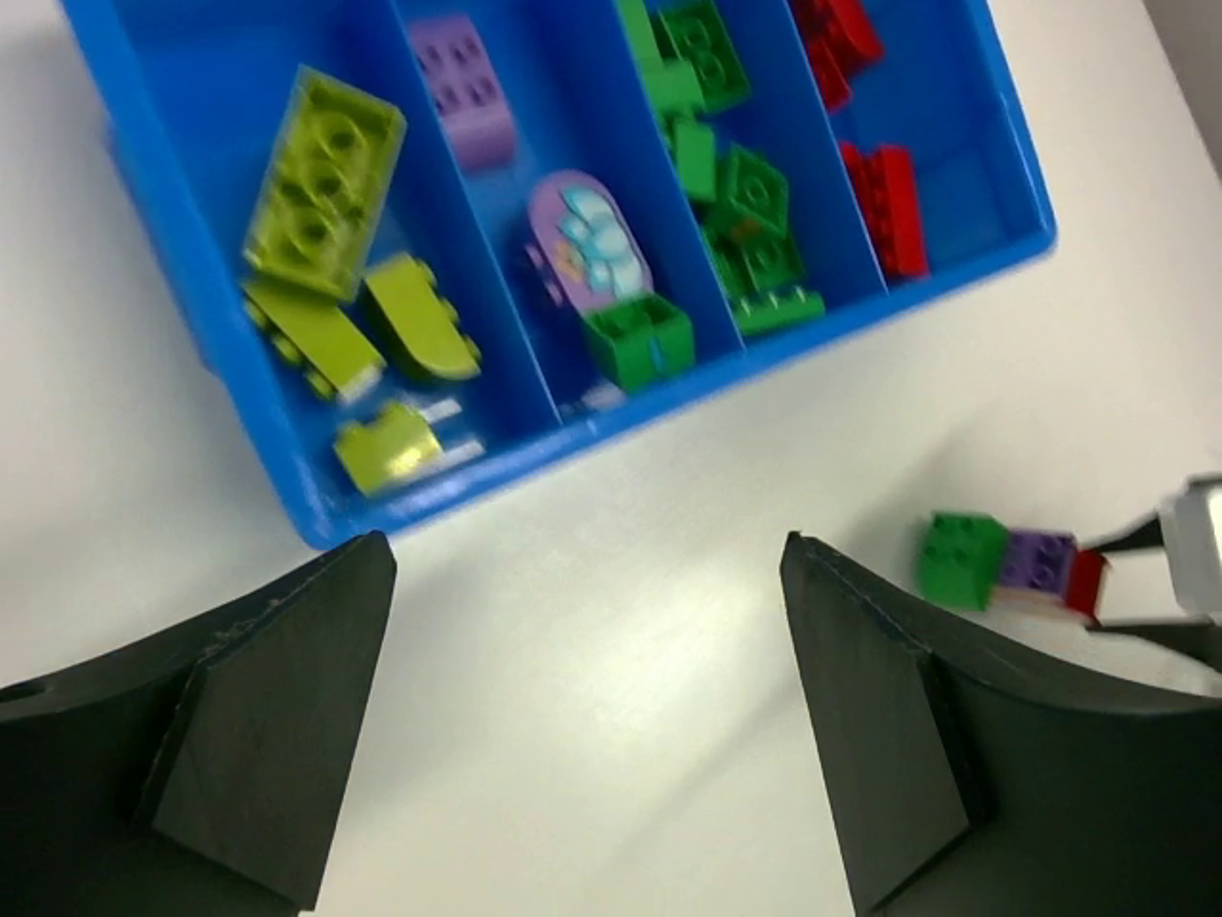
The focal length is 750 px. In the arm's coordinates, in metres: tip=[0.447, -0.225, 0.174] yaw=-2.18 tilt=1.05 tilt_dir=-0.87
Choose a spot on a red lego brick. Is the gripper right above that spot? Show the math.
Red lego brick: pixel (1089, 568)
Spot straight below the gripper: (434, 556)
Gap right in the image ~ 0.307 m
Gap up in the image ~ -0.010 m
Image right, in the arm's axes = (cos(yaw), sin(yaw)) = (cos(-2.18), sin(-2.18)) = (-0.572, -0.820)
Image up, in the arm's axes = (-sin(yaw), cos(yaw)) = (0.820, -0.572)
Move = gap right * image right + gap up * image up = 0.307 * (-0.572, -0.820) + (-0.010) * (0.820, -0.572) = (-0.184, -0.246) m
Target = tip + move = (0.447, -0.225) + (-0.184, -0.246) = (0.263, -0.471) m
Length of the move = sqrt((-0.184)**2 + (-0.246)**2) = 0.307 m
Lined up (within 0.02 m)? 0.307 >= 0.02, so no
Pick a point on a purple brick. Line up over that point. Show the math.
Purple brick: pixel (1037, 564)
Spot straight below the gripper: (434, 556)
Gap right in the image ~ 0.284 m
Gap up in the image ~ -0.008 m
Image right, in the arm's axes = (cos(yaw), sin(yaw)) = (cos(-2.18), sin(-2.18)) = (-0.572, -0.820)
Image up, in the arm's axes = (-sin(yaw), cos(yaw)) = (0.820, -0.572)
Move = gap right * image right + gap up * image up = 0.284 * (-0.572, -0.820) + (-0.008) * (0.820, -0.572) = (-0.169, -0.228) m
Target = tip + move = (0.447, -0.225) + (-0.169, -0.228) = (0.278, -0.453) m
Length of the move = sqrt((-0.169)**2 + (-0.228)**2) = 0.284 m
Lined up already (within 0.02 m)? 0.284 >= 0.02, so no
